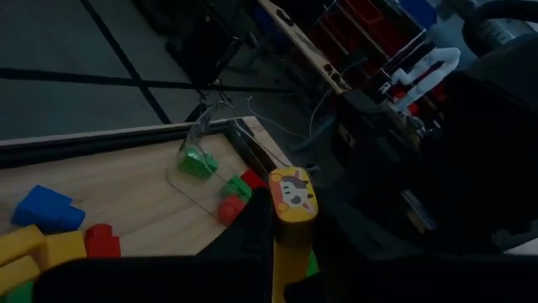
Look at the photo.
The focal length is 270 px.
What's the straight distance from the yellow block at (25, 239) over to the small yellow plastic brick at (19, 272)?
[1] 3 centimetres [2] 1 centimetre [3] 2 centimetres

[1] 3 centimetres

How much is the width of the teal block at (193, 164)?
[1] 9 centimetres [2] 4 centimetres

[2] 4 centimetres

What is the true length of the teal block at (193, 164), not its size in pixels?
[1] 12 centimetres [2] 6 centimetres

[2] 6 centimetres

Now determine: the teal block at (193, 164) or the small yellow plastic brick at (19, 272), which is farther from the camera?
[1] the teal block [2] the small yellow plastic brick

[1] the teal block

